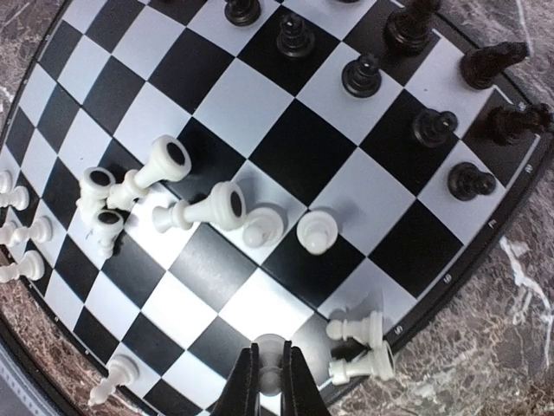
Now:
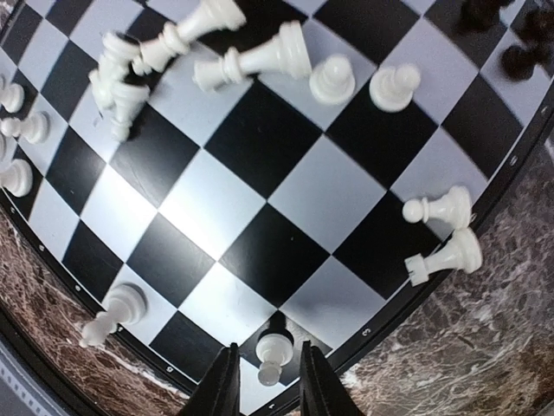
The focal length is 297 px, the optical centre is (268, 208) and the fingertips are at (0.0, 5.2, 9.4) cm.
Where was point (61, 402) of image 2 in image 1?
out of view
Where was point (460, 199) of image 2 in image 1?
[373, 325]
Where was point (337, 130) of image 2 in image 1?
[270, 265]
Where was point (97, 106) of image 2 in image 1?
[85, 226]
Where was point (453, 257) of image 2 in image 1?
[368, 367]
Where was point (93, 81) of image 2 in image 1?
[79, 207]
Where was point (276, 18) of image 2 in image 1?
[219, 161]
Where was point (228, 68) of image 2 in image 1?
[176, 217]
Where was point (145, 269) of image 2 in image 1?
[135, 348]
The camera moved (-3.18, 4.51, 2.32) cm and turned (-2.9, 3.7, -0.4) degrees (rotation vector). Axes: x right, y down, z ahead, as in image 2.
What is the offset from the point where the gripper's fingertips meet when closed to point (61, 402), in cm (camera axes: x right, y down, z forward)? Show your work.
Same point in image 1: out of view, so can't triangulate
Estimated depth ~ 18.1 cm
Right of the camera ~ -18.7 cm
Down from the camera ~ 17.4 cm
Offset = (right, down, depth) - fingertips = (-18.7, 17.4, 18.1) - (0.0, 5.2, 9.4) = (-18.7, 12.2, 8.7) cm
Would closing now pinch that exact spot? no
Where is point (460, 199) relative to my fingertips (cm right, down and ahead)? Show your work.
Same point in image 1: (373, 325)
Lens distortion: too large to triangulate
Estimated depth ~ 8.7 cm
Right of the camera ~ 6.5 cm
Down from the camera ~ -0.3 cm
Offset = (right, down, depth) - fingertips = (6.5, -0.3, 8.7) - (0.0, 5.2, 9.4) = (6.5, -5.5, -0.7) cm
Would closing now pinch that exact spot? no
